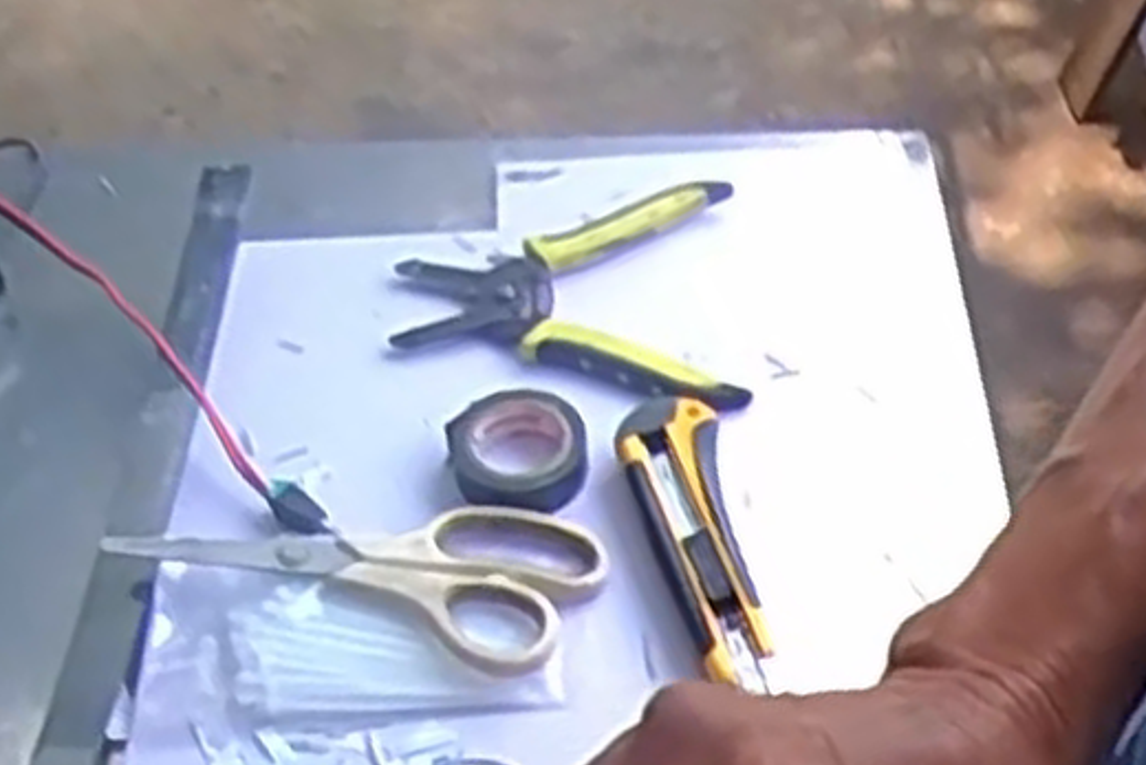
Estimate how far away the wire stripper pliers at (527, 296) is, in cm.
71.7
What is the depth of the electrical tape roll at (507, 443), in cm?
65.7
